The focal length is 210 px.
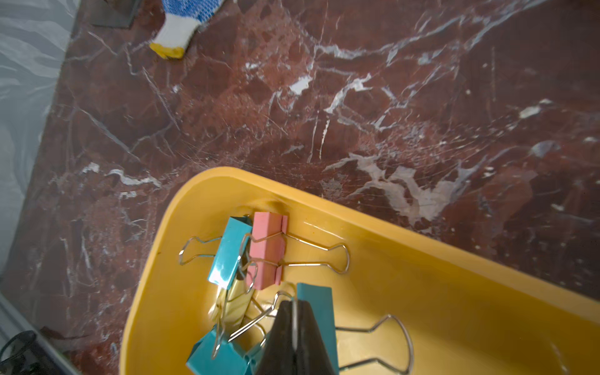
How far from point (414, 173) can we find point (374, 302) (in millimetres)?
85

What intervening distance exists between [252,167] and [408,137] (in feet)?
0.434

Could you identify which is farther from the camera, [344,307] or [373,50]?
[373,50]

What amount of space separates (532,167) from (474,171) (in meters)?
0.027

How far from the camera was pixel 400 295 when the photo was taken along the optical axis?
0.441ft

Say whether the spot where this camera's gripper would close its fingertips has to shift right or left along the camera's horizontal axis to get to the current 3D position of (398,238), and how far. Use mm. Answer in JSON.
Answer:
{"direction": "right", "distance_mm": 42}

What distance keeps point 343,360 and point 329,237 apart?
0.076 meters

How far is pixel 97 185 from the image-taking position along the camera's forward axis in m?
0.306

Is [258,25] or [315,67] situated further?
[258,25]

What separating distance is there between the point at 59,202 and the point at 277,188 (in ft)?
1.456

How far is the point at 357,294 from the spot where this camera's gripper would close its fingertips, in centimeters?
6.8

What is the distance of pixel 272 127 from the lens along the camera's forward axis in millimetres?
198

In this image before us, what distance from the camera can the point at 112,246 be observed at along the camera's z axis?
27.1 cm

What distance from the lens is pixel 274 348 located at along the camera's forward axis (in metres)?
0.066

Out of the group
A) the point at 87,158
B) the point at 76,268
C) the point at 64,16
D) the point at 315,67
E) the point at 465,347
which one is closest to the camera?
the point at 465,347

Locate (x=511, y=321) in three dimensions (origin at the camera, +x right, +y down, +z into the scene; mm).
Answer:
(117, 66, 112)

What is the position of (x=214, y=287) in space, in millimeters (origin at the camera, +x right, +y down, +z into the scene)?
(-70, 81, 186)

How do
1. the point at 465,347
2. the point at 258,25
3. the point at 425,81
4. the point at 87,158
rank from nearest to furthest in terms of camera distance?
1. the point at 465,347
2. the point at 425,81
3. the point at 258,25
4. the point at 87,158

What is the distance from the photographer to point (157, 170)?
25.7cm

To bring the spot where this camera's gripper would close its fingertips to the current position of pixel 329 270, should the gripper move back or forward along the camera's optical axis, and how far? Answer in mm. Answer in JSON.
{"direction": "forward", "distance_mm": 59}

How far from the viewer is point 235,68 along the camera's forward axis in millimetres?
229

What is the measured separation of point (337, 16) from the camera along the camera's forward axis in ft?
0.616

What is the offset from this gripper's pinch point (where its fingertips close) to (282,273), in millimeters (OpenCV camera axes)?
(-9, 12, 72)

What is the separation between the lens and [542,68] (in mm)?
126

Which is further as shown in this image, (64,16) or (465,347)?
(64,16)

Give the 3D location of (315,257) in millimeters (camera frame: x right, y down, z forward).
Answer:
(17, 49, 160)

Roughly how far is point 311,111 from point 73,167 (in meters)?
0.409
